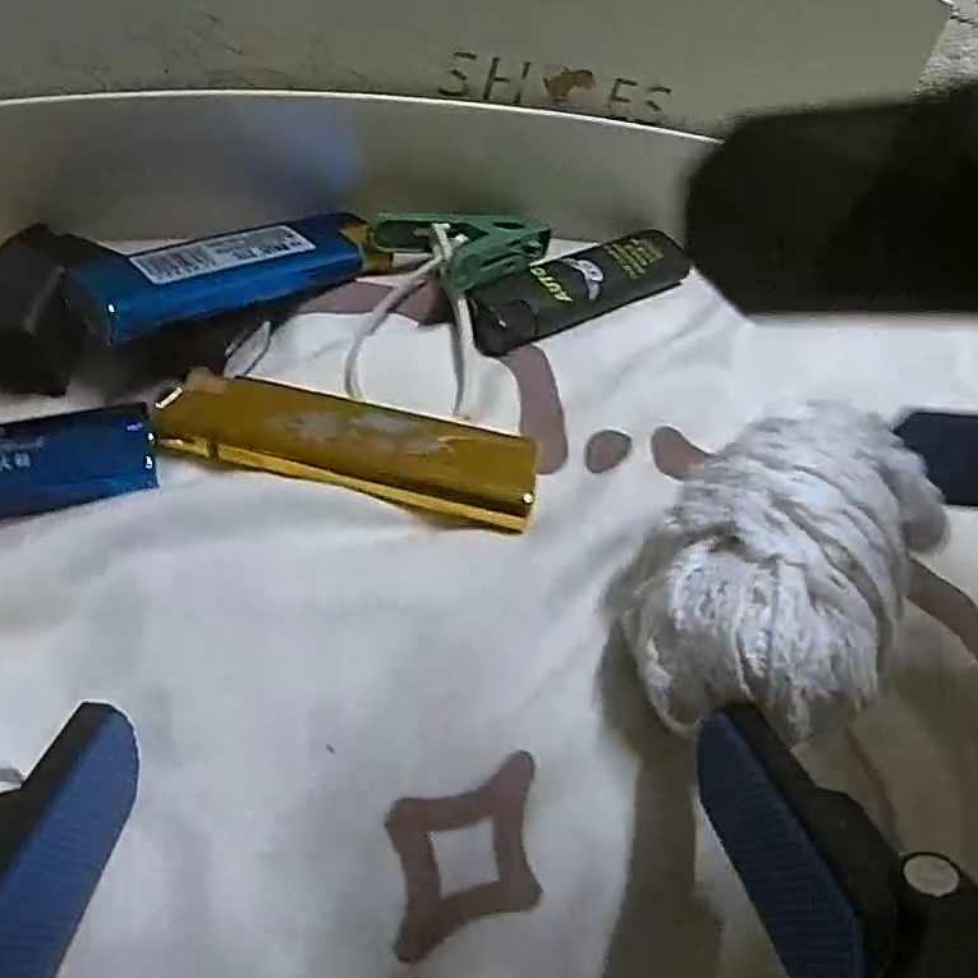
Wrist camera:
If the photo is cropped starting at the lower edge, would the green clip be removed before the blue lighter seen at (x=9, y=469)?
no
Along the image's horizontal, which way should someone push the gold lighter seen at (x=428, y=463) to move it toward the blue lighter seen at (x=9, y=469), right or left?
left
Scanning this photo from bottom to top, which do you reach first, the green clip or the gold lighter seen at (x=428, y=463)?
the gold lighter
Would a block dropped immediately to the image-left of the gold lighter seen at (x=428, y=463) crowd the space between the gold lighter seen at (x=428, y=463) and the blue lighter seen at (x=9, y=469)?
yes
